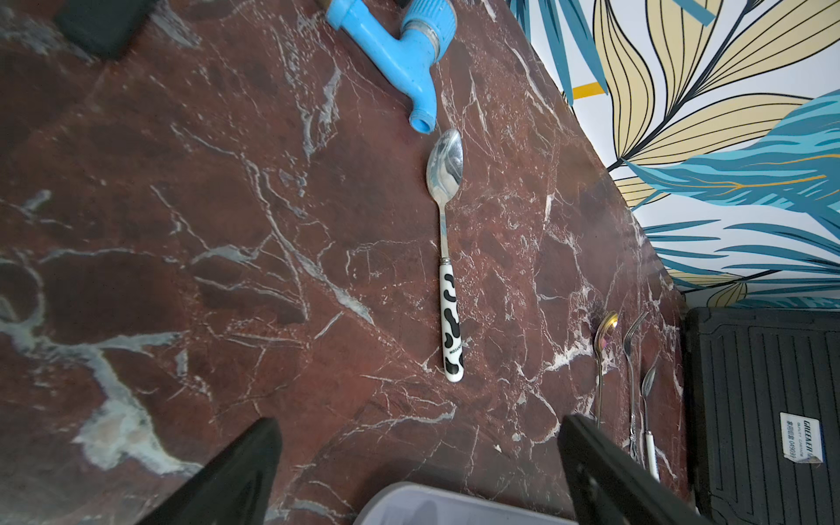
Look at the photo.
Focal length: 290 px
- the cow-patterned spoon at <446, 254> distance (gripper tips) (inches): 6.0
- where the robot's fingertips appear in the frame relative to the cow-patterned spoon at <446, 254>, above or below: below
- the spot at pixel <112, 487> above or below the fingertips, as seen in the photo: below
